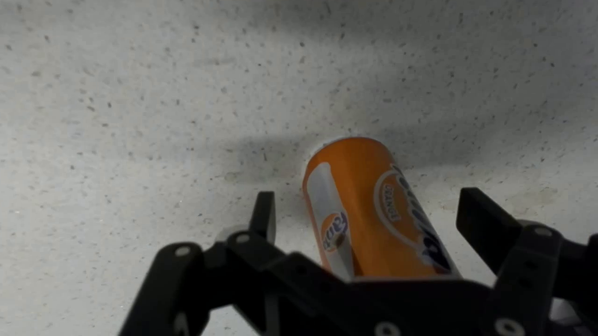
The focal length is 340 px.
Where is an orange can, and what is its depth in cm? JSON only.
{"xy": [360, 210], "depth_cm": 15.7}
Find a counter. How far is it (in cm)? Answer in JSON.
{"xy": [117, 116], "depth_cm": 16.2}
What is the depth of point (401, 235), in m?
0.14
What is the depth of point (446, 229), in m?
0.28
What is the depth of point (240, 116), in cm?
17.3
